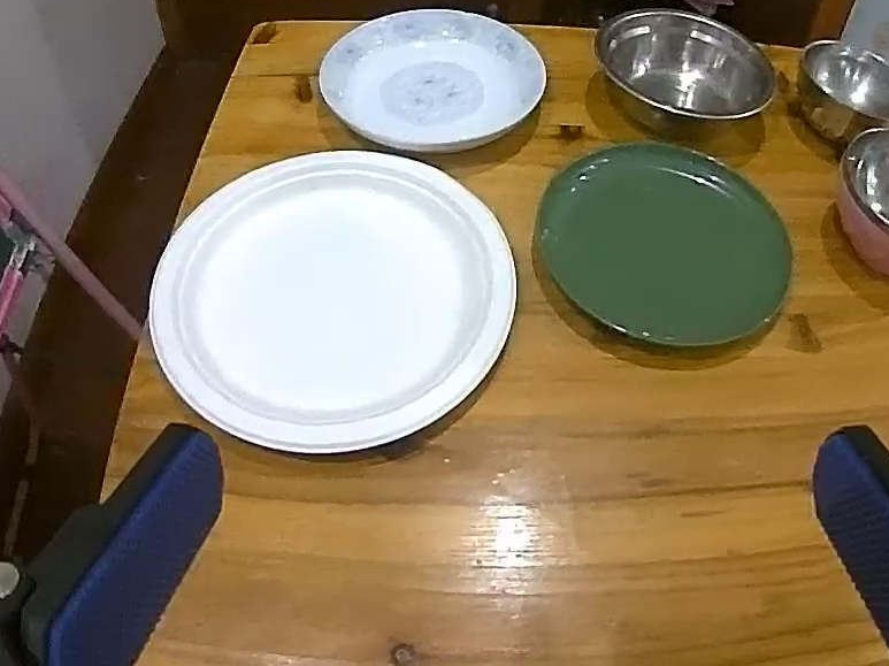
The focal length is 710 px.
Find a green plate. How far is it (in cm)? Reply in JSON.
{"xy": [663, 243], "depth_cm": 47.5}
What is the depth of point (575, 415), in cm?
39.4
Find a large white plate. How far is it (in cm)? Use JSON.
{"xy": [332, 300], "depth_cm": 43.3}
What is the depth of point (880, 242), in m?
0.44
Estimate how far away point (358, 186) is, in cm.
49.0
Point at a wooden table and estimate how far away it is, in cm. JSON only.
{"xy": [574, 614], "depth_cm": 31.7}
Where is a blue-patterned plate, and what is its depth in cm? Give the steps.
Location: (432, 79)
Opposite edges: (315, 82), (545, 82)
Span in pixels = 545 - 315 = 230 px
Real span: about 18.2 cm
Distance from the camera = focal length * real span / span in pixels = 710 * 18.2 / 230 = 56.2 cm
